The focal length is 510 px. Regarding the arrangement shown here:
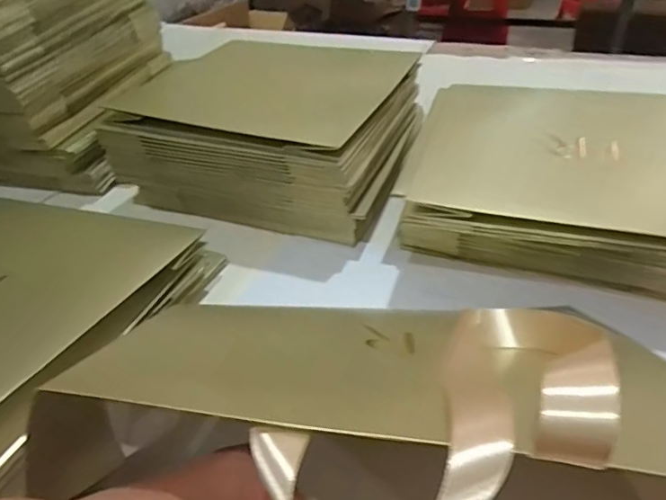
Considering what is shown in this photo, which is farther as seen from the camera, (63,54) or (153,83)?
(153,83)

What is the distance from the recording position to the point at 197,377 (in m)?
0.31

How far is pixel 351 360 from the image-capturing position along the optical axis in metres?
0.38

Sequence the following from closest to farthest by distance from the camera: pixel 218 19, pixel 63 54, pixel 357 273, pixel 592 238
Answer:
1. pixel 592 238
2. pixel 357 273
3. pixel 63 54
4. pixel 218 19

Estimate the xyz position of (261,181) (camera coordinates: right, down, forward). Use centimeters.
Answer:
(-7.7, -7.4, 55.1)

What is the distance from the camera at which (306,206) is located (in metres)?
0.55

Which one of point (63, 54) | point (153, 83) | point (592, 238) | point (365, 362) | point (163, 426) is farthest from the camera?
point (153, 83)

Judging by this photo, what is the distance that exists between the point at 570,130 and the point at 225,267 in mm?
407

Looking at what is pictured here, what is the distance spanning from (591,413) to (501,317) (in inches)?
5.20

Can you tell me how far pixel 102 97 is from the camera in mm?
721

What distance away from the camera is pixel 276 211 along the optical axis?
22.57 inches

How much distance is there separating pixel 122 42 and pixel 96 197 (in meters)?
0.24

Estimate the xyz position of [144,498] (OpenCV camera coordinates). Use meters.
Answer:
(-0.074, 0.097, 0.201)

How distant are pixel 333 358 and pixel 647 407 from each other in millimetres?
199

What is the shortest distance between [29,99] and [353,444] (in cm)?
55.3

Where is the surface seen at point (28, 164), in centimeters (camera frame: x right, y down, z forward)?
(-41.7, -11.7, 70.4)

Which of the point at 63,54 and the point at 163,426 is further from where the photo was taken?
the point at 63,54

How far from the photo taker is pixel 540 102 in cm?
60.5

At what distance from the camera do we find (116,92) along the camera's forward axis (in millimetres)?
747

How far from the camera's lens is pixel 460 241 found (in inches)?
20.64

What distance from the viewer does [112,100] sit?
743mm

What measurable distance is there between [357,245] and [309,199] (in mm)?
78

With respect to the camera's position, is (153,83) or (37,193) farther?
(153,83)
